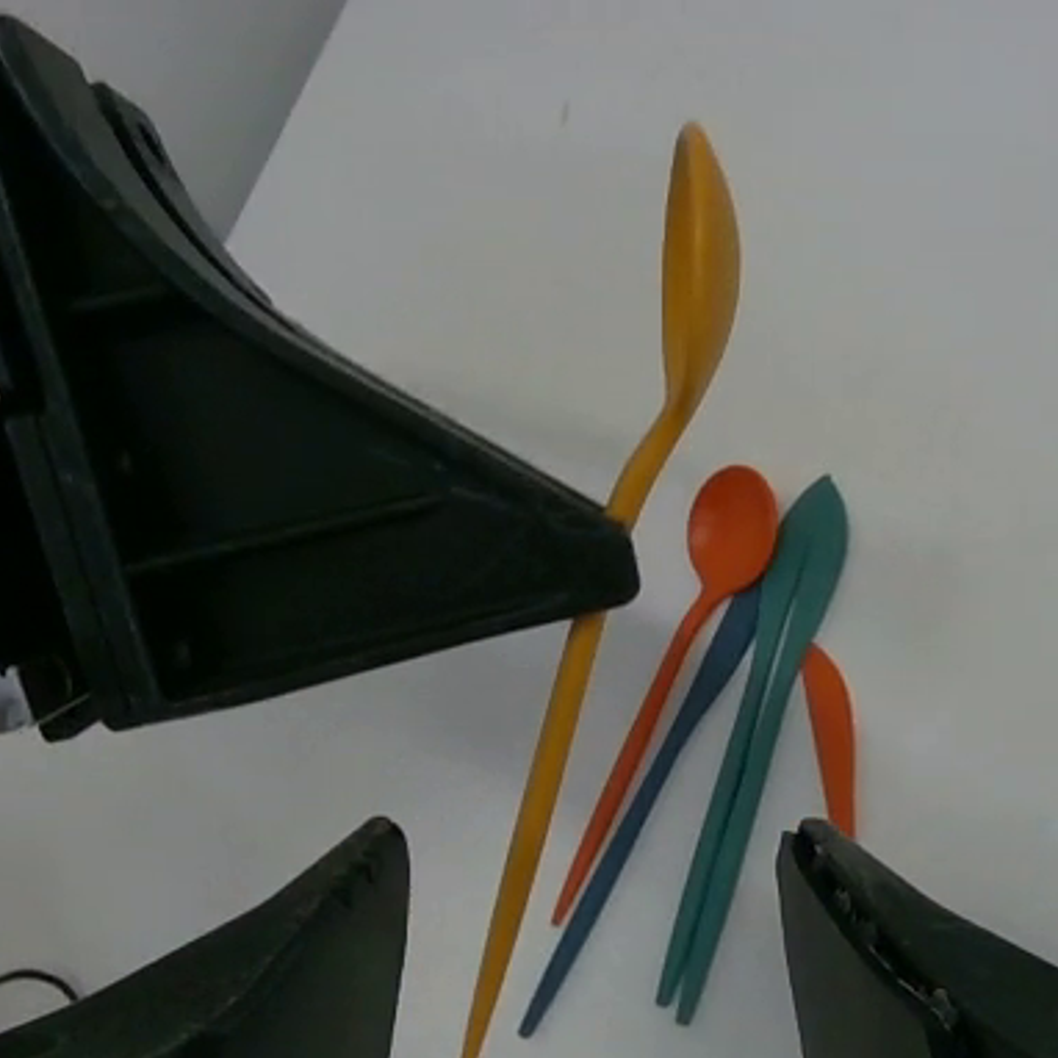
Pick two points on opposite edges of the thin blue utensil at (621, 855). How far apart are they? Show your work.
True size ≈ 17.4 cm
Edge pixels: (530, 1034), (758, 590)
Apparent size = √((758 − 530)² + (1034 − 590)²) = 499 px
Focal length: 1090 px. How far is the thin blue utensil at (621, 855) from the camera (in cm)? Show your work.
Distance from the camera = focal length × true size ÷ apparent size = 1090 × 17.4 ÷ 499 = 38.0 cm
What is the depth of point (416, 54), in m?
0.590
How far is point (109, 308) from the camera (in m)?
0.154
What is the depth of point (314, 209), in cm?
60.3
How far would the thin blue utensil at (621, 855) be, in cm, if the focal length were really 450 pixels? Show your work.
Distance from the camera = focal length × true size ÷ apparent size = 450 × 17.4 ÷ 499 = 15.7 cm
